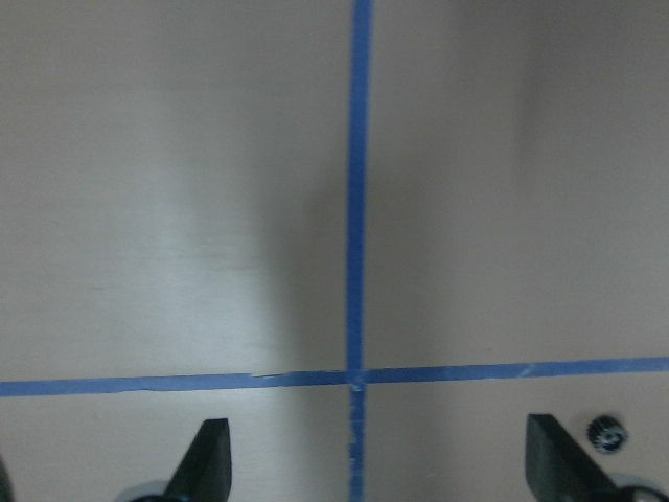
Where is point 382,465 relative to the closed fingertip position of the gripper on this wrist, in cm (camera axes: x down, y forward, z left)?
(8.0, 15.2, -1.6)

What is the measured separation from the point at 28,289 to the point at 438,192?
0.238 metres

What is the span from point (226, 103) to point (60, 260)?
5.10 inches

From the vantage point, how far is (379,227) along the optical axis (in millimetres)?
270

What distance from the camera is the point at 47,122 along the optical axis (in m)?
0.252

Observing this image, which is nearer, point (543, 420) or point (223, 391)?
point (543, 420)

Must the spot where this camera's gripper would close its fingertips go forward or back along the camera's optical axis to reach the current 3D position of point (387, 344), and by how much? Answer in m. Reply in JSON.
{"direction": "forward", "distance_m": 0.129}

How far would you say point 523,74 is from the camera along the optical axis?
25.0 centimetres

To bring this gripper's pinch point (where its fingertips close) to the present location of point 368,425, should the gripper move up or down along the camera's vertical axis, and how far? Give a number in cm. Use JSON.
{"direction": "down", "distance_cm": 5.0}

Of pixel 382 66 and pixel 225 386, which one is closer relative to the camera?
pixel 382 66

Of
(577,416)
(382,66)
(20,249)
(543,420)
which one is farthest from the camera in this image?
(577,416)

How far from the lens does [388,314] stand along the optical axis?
28.4cm

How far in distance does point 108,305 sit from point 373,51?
0.667ft

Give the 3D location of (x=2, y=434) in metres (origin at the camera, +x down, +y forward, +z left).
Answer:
(0.113, 0.300, 0.209)

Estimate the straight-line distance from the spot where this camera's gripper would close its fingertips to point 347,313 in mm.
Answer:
125

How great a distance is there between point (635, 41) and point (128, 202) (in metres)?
0.279

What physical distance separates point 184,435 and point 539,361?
0.224 m

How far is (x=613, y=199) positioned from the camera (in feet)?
0.881

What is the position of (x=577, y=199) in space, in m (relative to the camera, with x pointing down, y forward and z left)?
(-0.030, 0.268, -0.133)

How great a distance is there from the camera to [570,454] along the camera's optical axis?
12.0cm

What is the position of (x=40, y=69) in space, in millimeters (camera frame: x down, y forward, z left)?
(-93, 245, 151)

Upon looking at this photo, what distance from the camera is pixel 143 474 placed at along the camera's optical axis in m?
0.310

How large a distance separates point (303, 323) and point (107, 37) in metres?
0.182

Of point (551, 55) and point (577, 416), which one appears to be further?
point (577, 416)

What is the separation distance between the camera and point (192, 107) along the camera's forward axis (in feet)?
0.824

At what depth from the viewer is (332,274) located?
27.7 cm

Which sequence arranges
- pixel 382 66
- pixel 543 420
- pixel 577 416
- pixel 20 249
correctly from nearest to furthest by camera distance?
pixel 543 420, pixel 382 66, pixel 20 249, pixel 577 416
